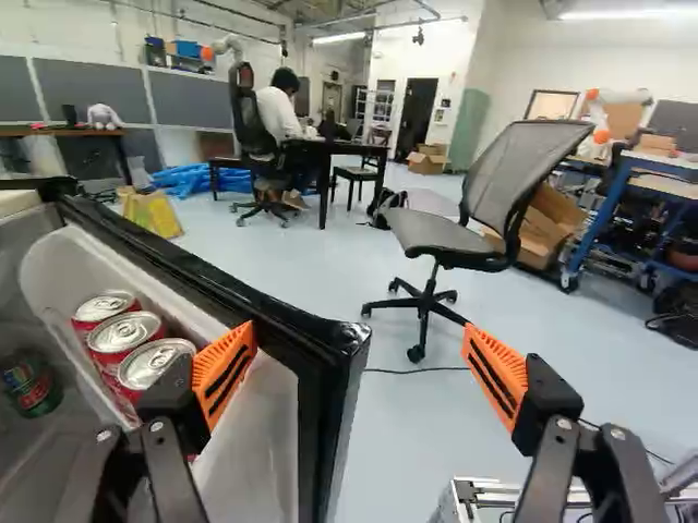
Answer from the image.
nearer the camera, point 638,248 or point 591,180 - point 638,248
point 251,29 depth - 6.73 m
depth of point 110,485 - 0.09 m
camera-to-point 610,366 distance - 1.33 m
point 140,209 depth value - 1.88 m
